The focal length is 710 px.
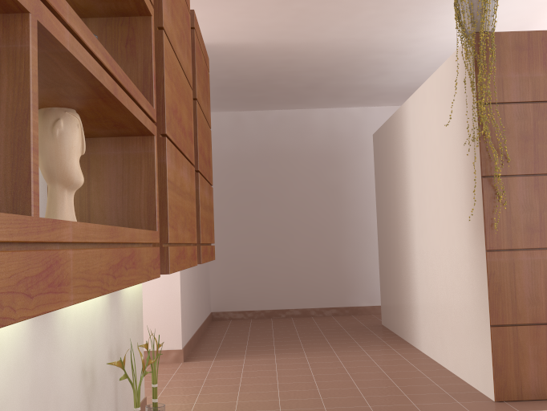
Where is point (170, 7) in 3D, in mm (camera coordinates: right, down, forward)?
(-353, -677, 2421)

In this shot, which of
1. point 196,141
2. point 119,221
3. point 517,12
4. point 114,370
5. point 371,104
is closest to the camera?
point 119,221

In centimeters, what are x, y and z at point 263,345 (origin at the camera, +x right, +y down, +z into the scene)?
(-9, 122, 623)

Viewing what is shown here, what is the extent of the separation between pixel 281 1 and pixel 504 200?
2005 millimetres

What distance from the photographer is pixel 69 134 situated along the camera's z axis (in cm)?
153

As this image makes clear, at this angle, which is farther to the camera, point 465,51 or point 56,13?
point 465,51

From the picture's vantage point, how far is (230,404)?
13.0ft

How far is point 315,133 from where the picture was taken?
28.3ft

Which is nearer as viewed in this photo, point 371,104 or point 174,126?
point 174,126

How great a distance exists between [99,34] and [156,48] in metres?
0.27

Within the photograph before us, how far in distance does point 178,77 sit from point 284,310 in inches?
242

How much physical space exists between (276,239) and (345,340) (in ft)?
7.92

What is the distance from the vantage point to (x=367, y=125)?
340 inches

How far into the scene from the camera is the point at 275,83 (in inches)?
282

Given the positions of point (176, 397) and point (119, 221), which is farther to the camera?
point (176, 397)

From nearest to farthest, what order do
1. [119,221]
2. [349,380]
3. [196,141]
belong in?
[119,221]
[196,141]
[349,380]

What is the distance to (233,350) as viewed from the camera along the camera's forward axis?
601 cm

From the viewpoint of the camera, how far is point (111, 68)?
1420mm

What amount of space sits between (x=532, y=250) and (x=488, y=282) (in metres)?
0.30

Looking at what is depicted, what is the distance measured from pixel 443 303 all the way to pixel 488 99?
5.07ft

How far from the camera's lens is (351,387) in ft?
14.2

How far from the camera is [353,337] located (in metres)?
6.53

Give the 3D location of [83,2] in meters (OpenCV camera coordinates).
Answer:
(-0.50, -0.53, 1.86)
